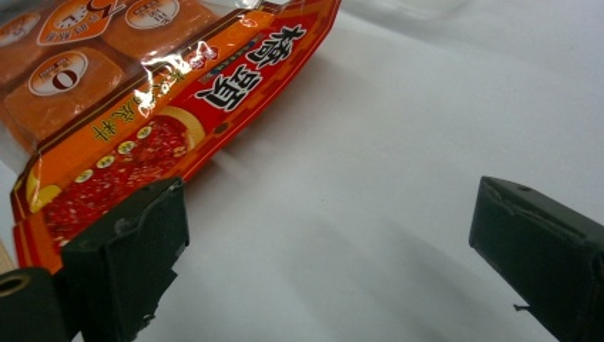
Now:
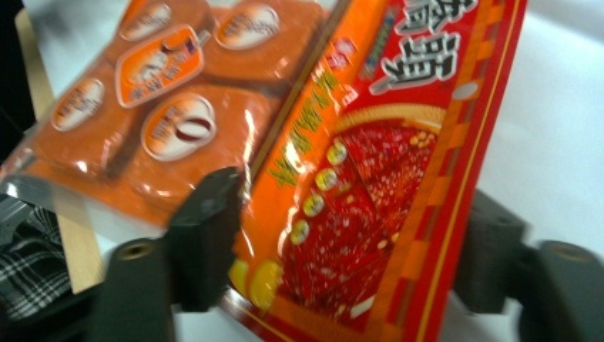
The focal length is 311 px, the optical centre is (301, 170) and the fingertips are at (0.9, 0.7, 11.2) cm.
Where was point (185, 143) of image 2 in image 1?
[54, 86]
